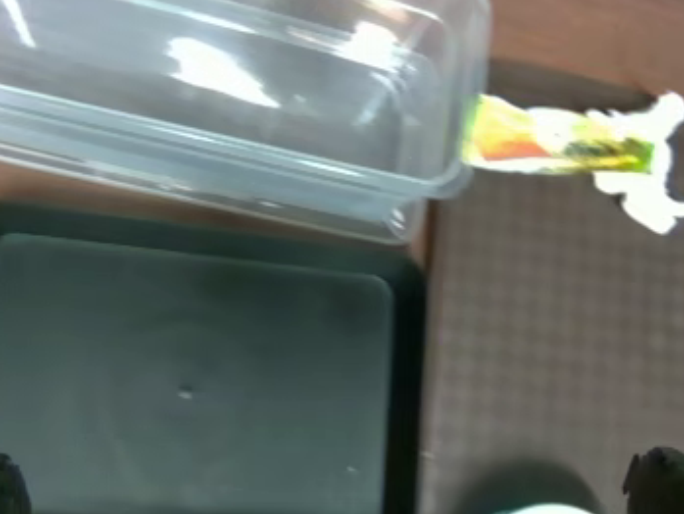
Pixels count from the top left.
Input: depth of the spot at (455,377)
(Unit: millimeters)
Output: The spot at (455,377) sits about 412 millimeters away.
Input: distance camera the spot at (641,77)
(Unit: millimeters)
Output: Its depth is about 497 millimeters.
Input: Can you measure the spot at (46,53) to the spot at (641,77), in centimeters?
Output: Straight line: 43.2 centimeters.
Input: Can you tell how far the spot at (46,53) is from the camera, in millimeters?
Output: Estimated at 399 millimeters.
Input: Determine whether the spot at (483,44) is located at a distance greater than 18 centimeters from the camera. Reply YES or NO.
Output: YES
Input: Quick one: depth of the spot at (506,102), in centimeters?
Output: About 46.0 centimeters from the camera.
